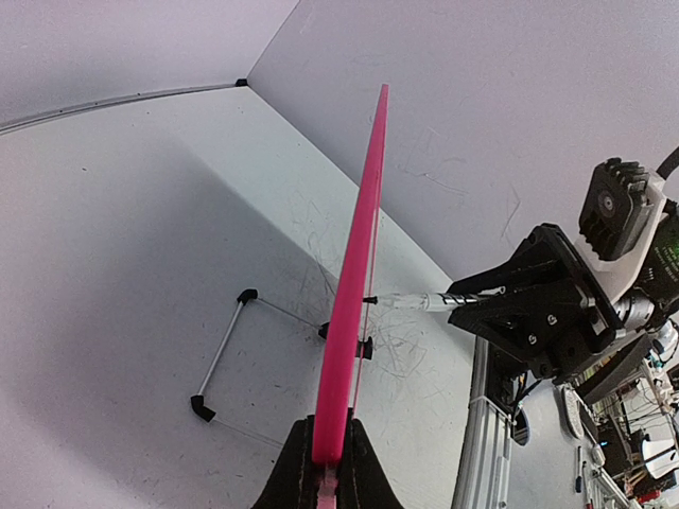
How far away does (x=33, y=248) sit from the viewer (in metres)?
0.256

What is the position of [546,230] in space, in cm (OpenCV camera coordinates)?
(14.8, -1.2, 21.7)

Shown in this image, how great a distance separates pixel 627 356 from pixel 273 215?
1.197 metres

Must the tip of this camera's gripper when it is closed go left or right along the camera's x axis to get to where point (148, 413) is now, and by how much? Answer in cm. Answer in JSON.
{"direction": "left", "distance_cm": 14.8}

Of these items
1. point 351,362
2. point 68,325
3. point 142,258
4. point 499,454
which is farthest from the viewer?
point 499,454

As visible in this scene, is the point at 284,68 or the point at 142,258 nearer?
the point at 142,258

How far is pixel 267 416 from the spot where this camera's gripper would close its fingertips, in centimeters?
25.1

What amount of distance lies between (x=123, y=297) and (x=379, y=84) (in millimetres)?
605

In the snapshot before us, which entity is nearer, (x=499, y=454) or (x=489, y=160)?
(x=499, y=454)

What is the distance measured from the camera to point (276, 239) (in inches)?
18.86

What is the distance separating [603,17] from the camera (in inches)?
17.43

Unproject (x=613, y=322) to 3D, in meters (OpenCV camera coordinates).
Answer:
(0.171, 0.045, 0.168)

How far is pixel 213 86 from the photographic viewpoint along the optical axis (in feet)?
2.232

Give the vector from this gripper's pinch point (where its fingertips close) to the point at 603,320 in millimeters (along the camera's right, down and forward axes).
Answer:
(167, -7, 81)

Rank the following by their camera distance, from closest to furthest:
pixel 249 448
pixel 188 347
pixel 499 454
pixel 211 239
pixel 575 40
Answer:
pixel 249 448, pixel 188 347, pixel 211 239, pixel 499 454, pixel 575 40

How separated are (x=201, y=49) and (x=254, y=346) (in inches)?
20.49

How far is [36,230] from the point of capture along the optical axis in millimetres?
266

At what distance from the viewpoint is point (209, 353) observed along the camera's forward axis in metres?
0.318

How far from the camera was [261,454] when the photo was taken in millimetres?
283

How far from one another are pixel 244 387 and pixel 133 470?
134mm

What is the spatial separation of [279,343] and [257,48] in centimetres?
62.9

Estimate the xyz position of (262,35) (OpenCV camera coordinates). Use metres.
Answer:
(-0.144, -0.450, 0.667)

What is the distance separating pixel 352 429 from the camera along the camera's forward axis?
0.268 ft

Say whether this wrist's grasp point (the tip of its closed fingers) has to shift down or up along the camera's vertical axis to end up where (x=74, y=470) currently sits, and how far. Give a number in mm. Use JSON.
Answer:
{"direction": "down", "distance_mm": 108}

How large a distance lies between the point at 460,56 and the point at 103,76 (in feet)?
2.023

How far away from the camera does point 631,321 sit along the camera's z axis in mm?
208
